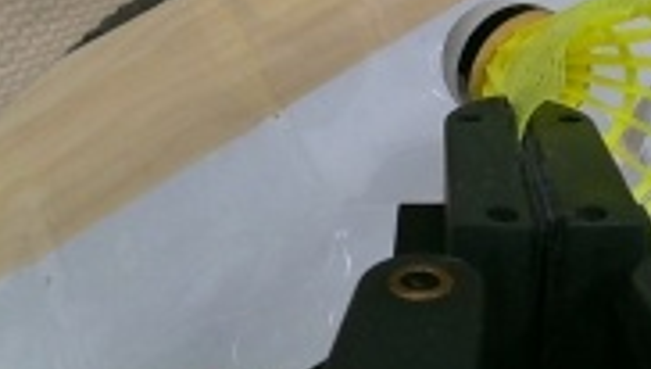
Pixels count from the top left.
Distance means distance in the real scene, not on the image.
Now find how far the spot at (169, 87) is from the spot at (416, 295). A rough figure will do. Write numbers in words.
twenty-four centimetres
Guess how far the spot at (416, 295) is from the lens. A rough figure will do. Write numbers in words.
seven centimetres
I need the depth offset of the spot at (549, 195) relative to the spot at (370, 342), please. A rough figure will do. Write numbers in words.
two centimetres
Judge whether the spot at (563, 173) lies more than 6 centimetres away from the camera. (yes/no)
yes
